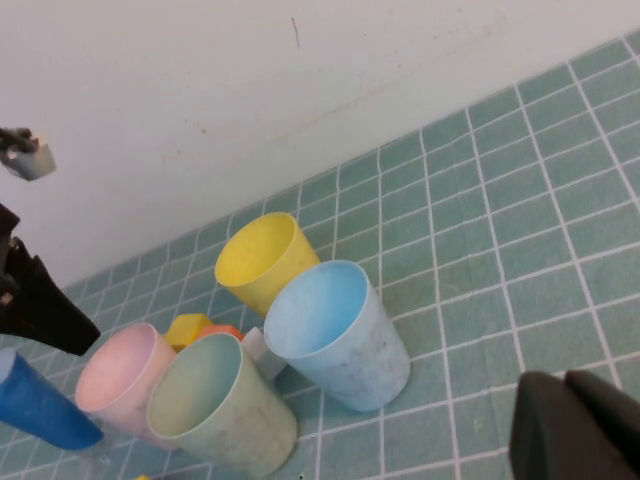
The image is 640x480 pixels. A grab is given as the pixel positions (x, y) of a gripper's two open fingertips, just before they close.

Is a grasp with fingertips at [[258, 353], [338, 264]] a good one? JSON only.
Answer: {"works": false, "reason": "slips"}

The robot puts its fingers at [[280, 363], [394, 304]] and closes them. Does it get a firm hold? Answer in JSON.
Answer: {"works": true}

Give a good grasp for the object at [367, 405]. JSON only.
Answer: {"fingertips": [[286, 376], [386, 289]]}

